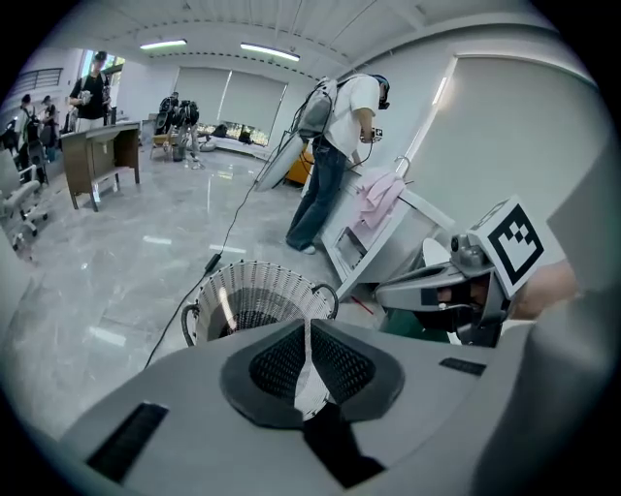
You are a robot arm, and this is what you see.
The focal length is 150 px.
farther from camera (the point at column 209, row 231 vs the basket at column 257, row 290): The point at column 209, row 231.
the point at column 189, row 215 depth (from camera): 1.080 m.
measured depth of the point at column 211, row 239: 0.980 m.
